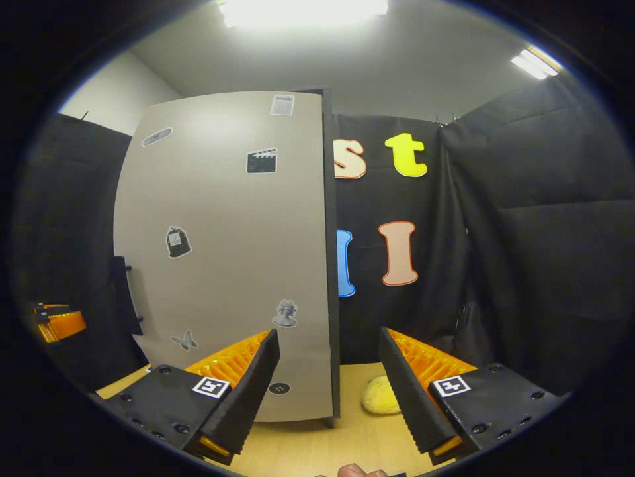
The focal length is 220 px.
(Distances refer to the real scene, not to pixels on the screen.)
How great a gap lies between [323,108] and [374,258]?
2.156 ft

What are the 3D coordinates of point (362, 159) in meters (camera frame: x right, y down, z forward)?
(0.191, -0.395, 0.854)

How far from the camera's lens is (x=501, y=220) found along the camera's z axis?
1.742 feet

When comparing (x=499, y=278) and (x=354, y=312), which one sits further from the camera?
(x=354, y=312)

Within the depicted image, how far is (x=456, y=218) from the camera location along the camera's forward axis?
0.786 meters

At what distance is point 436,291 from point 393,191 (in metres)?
0.534

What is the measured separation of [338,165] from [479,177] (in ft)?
1.959

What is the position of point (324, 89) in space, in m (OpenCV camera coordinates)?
(0.008, -0.328, 0.315)

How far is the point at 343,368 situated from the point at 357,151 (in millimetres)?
1081

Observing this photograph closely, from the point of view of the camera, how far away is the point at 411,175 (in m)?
0.847

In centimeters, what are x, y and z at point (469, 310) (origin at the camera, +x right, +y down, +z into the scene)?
(66.4, 35.7, 70.5)

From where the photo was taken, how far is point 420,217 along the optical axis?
32.85 inches

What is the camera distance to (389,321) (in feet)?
2.666

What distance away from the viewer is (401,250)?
2.709 feet

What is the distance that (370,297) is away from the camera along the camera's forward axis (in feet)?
2.678

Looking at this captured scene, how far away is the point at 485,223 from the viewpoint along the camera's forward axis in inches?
24.82

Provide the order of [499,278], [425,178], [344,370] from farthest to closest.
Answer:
[425,178], [344,370], [499,278]

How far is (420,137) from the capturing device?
86.4 centimetres

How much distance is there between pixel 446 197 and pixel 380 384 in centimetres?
89.6

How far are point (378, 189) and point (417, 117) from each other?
0.590m

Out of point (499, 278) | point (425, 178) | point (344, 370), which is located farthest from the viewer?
point (425, 178)

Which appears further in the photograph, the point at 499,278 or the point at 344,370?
the point at 344,370

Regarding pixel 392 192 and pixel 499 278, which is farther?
pixel 392 192
